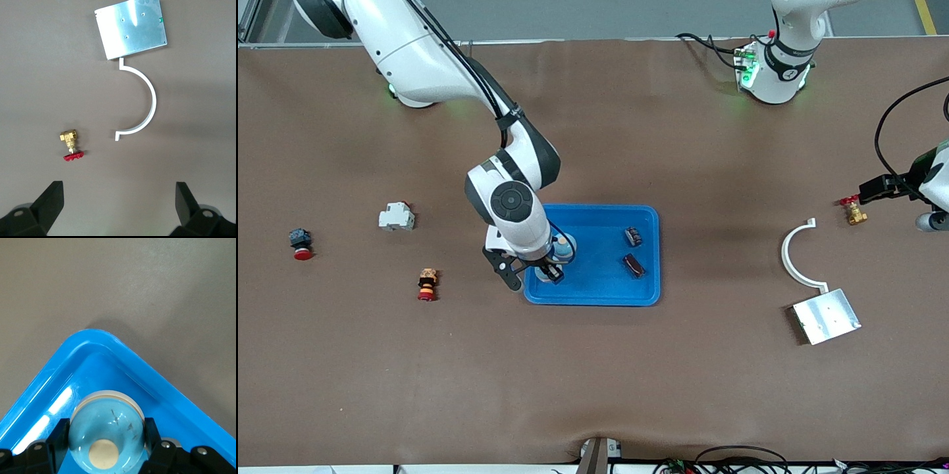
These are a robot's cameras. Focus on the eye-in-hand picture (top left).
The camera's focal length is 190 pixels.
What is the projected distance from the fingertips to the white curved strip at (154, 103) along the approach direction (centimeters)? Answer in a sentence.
The fingertips would draw even with the white curved strip at (154, 103) after a forward move of 28.8 centimeters.
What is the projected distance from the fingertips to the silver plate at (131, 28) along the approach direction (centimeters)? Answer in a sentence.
The fingertips would draw even with the silver plate at (131, 28) after a forward move of 24.5 centimeters.
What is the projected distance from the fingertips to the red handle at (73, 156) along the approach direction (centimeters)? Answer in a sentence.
The fingertips would draw even with the red handle at (73, 156) after a forward move of 30.9 centimeters.
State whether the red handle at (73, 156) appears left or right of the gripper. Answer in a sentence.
To reach the red handle at (73, 156), the hand has to go left.
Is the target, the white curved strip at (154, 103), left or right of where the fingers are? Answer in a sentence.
Measured against the claw, the white curved strip at (154, 103) lies right.
